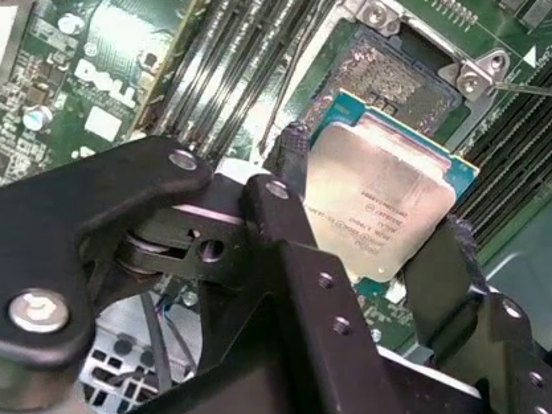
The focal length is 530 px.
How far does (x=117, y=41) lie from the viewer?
0.22 metres

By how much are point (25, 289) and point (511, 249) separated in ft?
0.73

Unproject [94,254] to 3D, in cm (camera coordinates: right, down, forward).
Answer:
(-2.9, 0.8, 8.7)

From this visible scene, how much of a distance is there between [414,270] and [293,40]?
0.11m

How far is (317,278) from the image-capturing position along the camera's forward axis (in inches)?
3.34

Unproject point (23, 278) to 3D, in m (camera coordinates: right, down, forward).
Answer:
(-0.031, 0.009, 0.067)

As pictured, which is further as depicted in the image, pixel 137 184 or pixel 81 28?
pixel 81 28

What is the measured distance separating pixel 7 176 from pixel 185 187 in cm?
19.1

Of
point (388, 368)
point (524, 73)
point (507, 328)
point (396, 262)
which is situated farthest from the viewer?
point (524, 73)

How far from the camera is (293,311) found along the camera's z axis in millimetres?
78

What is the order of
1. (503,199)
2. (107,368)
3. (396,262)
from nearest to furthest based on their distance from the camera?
(396,262)
(503,199)
(107,368)

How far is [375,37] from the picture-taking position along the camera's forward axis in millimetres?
203

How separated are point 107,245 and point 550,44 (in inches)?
7.33

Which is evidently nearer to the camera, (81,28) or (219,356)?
(219,356)

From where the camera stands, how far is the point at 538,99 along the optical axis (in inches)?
8.17

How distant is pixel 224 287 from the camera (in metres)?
0.11

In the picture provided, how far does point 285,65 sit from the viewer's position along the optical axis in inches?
8.45

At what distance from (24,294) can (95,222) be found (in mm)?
19

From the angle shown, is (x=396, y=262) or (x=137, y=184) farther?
(x=396, y=262)

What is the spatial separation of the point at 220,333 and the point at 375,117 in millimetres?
71

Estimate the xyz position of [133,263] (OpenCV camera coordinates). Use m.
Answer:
(-0.027, 0.011, 0.102)

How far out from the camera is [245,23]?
8.19 inches

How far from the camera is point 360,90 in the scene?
215 mm
